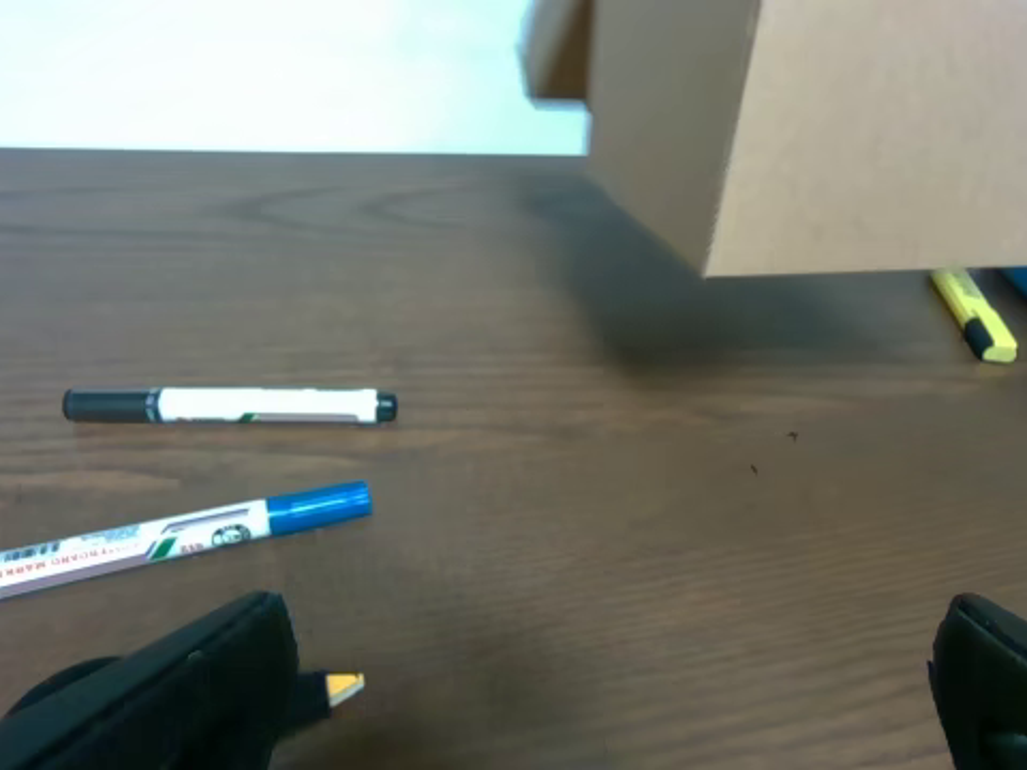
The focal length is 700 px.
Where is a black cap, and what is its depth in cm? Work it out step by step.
Location: (86, 405)
Edge pixels: (63, 406), (152, 406)
Apparent size = 152 − 63 = 89 px
Actual size ≈ 3.7 cm
Distance from the camera = focal length × actual size / apparent size = 700 × 3.7 / 89 = 29.1 cm
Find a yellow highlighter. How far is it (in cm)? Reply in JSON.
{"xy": [991, 341], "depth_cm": 45.0}
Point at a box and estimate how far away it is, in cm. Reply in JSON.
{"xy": [833, 135], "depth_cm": 25.6}
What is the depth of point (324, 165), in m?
0.542
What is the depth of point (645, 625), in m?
0.272
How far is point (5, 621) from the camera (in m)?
0.236
